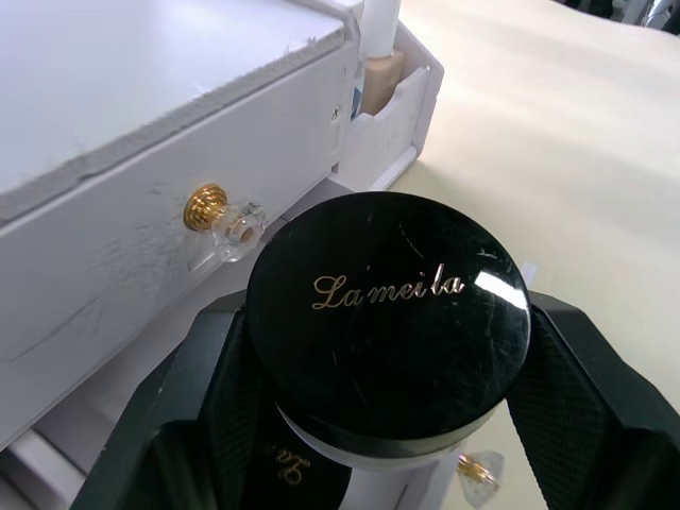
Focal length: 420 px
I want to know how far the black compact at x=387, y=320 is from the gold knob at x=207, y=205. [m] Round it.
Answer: Around 0.06 m, point to point.
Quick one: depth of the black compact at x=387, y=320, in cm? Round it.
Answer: Depth: 7 cm.
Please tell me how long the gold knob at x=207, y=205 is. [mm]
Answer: Around 14 mm, longest side.
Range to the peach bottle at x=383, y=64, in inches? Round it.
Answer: It's about 9 in away.
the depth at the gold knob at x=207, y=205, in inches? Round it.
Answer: Looks like 4 in.
